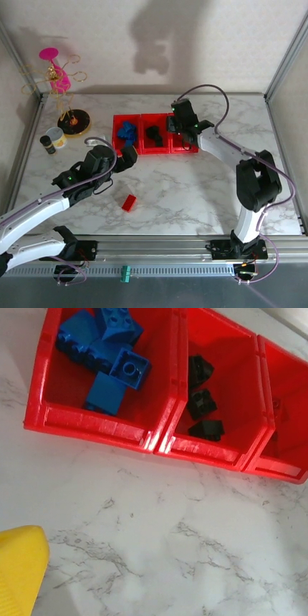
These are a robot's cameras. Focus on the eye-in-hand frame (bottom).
aligned with the black bricks at (202, 402) within 35 millimetres? No
How much approach distance remains between the fingertips and the black bricks at (202, 402) in mm? 278
How far left or right, up or down, and forward or back must the fingertips move to reach the blue bricks at (104, 345) in mm? left: 89, up: 29 and forward: 236
